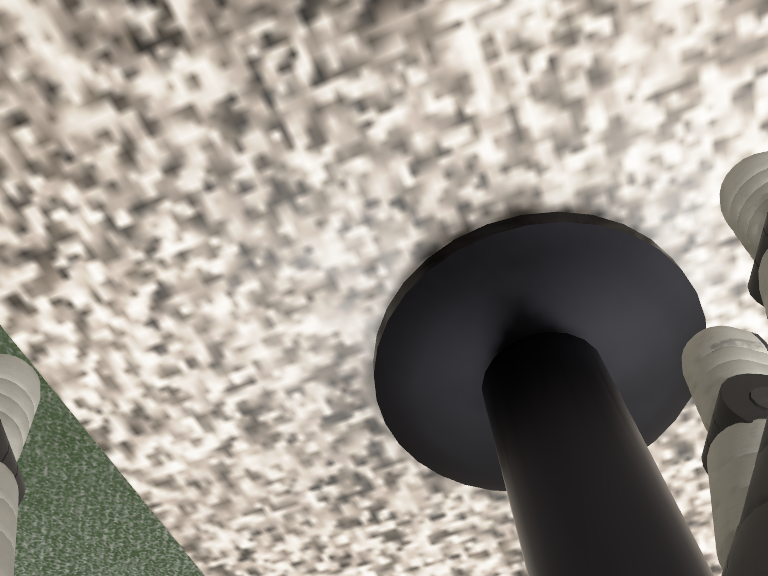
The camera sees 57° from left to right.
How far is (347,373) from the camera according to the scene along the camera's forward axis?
0.857 ft

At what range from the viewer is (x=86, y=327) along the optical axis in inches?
9.70

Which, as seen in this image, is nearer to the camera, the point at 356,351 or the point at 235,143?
the point at 235,143

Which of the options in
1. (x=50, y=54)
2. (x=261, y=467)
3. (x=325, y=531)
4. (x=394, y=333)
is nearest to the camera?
(x=50, y=54)

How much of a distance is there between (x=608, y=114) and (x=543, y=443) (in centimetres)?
10.1

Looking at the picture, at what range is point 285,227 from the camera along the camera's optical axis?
0.230 m

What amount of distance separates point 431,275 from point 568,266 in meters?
0.044

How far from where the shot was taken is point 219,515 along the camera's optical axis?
296 mm

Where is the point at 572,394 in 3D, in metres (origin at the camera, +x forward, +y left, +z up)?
(0.209, -0.056, -0.032)

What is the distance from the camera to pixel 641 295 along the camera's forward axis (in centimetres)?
23.3

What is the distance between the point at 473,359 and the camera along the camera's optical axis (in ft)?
0.796

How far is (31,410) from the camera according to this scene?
0.137 metres

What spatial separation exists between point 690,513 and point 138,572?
2.300 feet

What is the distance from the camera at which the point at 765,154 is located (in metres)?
0.123

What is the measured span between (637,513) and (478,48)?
133mm

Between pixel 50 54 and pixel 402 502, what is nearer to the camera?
pixel 50 54

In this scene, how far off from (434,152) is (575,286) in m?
0.063

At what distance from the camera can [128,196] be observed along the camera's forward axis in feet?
0.730

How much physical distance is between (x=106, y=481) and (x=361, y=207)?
63.4 centimetres

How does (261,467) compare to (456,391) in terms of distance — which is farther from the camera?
(261,467)

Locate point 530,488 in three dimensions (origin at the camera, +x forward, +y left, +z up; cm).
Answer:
(19.2, -4.0, -5.5)

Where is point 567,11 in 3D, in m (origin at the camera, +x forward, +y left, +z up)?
(0.200, -0.052, 0.078)

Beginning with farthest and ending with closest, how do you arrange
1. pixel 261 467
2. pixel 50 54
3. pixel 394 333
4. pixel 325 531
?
1. pixel 325 531
2. pixel 261 467
3. pixel 394 333
4. pixel 50 54
